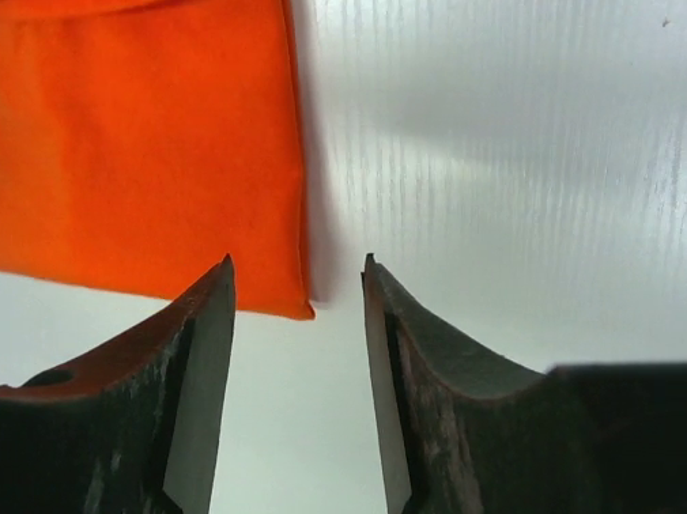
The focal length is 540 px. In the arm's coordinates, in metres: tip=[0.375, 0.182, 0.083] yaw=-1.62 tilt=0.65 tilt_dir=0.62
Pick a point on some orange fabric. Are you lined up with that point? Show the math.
Orange fabric: at (101, 18)
Spot straight below the gripper: (384, 188)
Gap right in the picture ≈ -0.116 m
Gap up in the picture ≈ 0.064 m
Picture right, in the arm's axes = (cos(yaw), sin(yaw)) = (cos(-1.62), sin(-1.62)) = (-0.049, -0.999)
Picture up, in the arm's axes = (-sin(yaw), cos(yaw)) = (0.999, -0.049)
Move = gap right × picture right + gap up × picture up = -0.116 × (-0.049, -0.999) + 0.064 × (0.999, -0.049) = (0.070, 0.113) m
New position = tip + move = (0.375, 0.182) + (0.070, 0.113) = (0.445, 0.295) m
Distance to move = √(0.070² + 0.113²) = 0.133 m
Lined up (within 0.02 m)? 0.133 ≥ 0.02, so no
